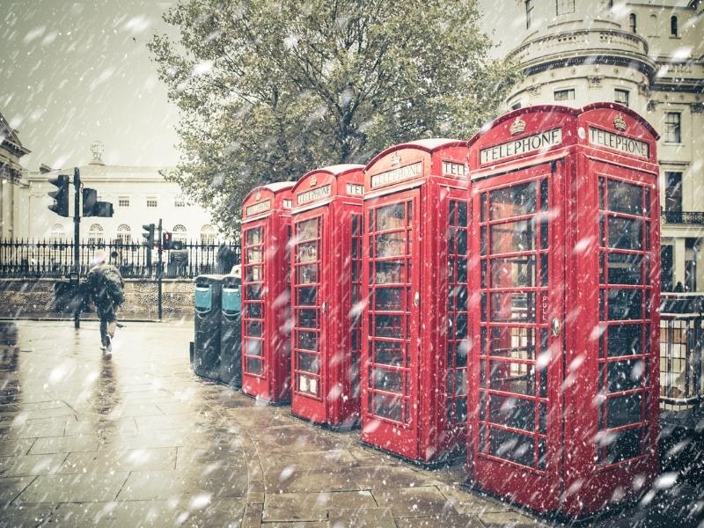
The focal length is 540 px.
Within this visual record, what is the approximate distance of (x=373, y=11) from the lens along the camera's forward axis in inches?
593

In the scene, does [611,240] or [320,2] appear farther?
[320,2]

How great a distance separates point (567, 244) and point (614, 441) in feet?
5.12

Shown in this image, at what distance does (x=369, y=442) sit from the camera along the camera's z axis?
5.37 meters

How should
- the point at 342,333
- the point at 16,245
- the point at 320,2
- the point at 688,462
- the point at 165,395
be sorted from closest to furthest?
1. the point at 688,462
2. the point at 342,333
3. the point at 165,395
4. the point at 320,2
5. the point at 16,245

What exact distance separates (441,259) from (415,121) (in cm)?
1145

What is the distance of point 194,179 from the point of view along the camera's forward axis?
16969 mm

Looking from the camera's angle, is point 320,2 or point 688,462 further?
point 320,2

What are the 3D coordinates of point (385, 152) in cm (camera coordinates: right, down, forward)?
(32, -109, 525)

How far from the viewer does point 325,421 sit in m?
6.07

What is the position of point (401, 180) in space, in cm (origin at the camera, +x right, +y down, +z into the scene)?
(46, -78, 502)

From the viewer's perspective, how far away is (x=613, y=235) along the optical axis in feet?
13.8

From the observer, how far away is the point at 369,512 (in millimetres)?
3834

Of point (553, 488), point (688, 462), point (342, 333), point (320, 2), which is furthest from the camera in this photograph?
point (320, 2)

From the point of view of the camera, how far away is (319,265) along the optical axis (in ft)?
20.4

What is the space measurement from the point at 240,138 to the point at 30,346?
7.66m

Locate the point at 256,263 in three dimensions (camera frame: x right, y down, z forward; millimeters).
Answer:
(-1371, -6, 7730)

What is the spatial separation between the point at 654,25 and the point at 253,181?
97.6ft

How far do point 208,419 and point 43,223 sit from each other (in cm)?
6206

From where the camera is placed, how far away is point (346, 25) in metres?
15.2

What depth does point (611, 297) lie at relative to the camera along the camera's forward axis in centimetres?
421

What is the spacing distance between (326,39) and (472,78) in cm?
443
